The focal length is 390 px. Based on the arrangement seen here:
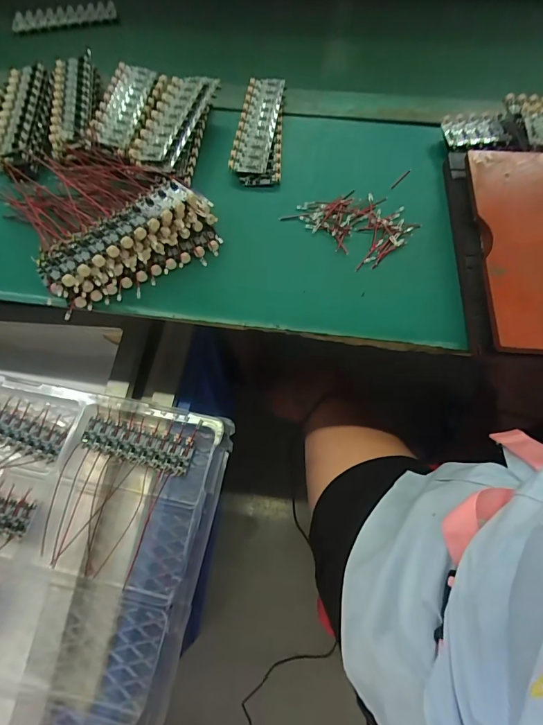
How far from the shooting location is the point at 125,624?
400 mm

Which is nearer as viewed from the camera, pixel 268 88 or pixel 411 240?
pixel 411 240

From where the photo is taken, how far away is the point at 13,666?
384 millimetres

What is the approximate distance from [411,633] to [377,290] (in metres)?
0.31

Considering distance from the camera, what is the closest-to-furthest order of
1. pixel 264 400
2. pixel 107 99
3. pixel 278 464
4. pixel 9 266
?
1. pixel 107 99
2. pixel 9 266
3. pixel 264 400
4. pixel 278 464

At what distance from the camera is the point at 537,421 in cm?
50.7

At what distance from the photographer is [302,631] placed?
2.795 feet

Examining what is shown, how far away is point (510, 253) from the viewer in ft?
1.17

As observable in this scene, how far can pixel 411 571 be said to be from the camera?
0.35m

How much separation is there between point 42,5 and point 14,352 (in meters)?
0.54

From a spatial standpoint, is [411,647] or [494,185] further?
[494,185]

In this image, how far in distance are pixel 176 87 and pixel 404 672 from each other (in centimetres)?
64.0

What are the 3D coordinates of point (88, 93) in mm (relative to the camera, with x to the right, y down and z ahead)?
(-225, -331, 478)

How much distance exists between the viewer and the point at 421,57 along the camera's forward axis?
66.4cm

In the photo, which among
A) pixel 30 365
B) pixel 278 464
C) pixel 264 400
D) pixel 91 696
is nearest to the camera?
pixel 91 696

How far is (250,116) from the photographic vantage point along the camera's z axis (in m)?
0.47

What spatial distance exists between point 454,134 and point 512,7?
39.6cm

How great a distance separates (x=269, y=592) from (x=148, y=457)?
60.3 centimetres

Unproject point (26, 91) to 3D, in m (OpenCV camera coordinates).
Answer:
(-0.297, -0.329, 0.471)

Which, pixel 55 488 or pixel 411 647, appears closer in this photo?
pixel 411 647

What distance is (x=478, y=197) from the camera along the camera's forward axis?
1.275 feet

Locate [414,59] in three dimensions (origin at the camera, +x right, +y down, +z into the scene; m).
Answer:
(0.244, -0.516, 0.663)

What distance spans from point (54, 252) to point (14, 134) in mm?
191
